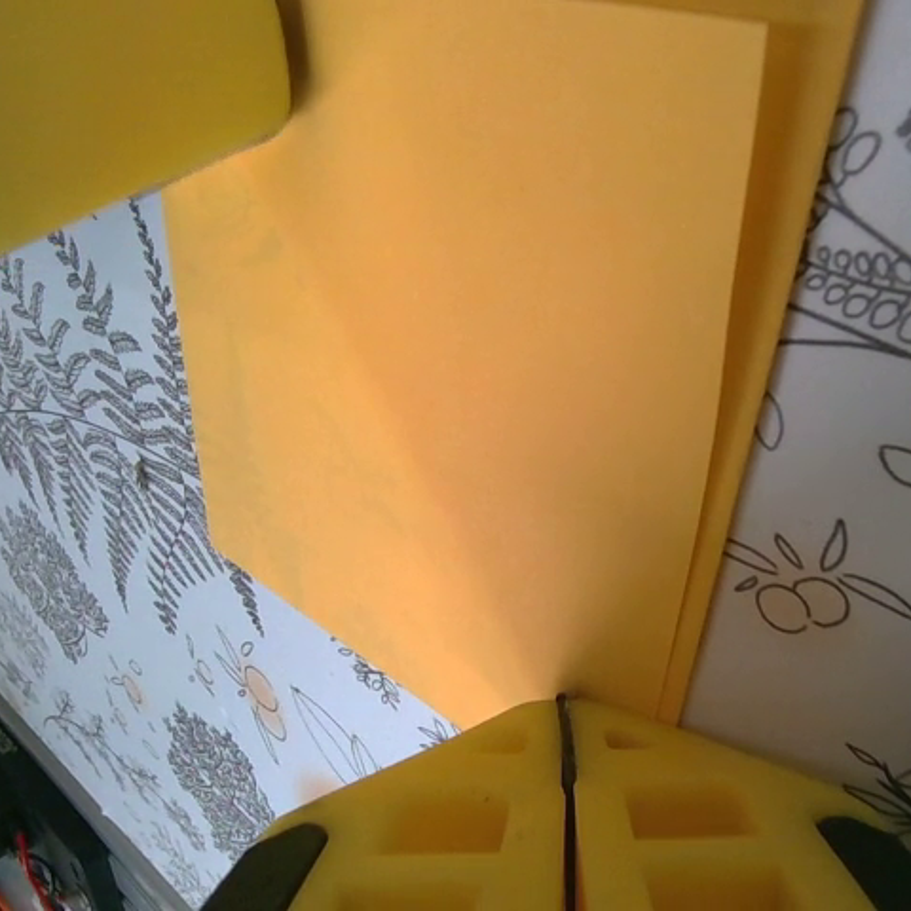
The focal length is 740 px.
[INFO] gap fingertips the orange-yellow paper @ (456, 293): 0.06 m
